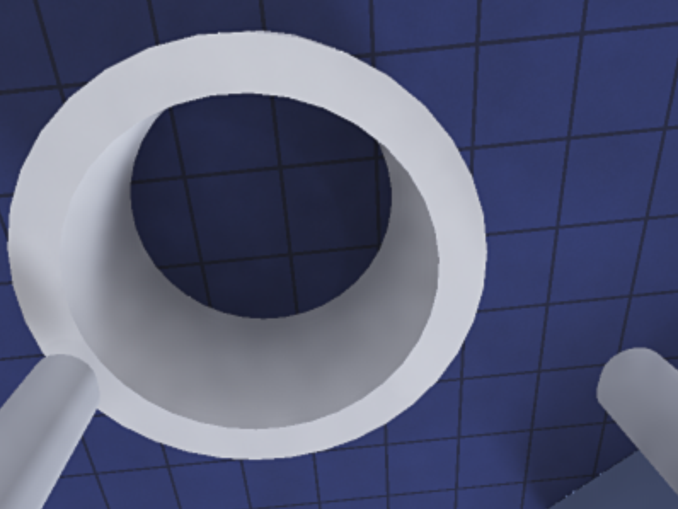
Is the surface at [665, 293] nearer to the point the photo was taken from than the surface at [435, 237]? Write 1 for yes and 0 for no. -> 0
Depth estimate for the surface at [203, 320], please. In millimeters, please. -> approx. 146 mm
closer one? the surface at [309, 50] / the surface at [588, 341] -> the surface at [309, 50]
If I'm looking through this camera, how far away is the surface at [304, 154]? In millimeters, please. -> approx. 137 mm
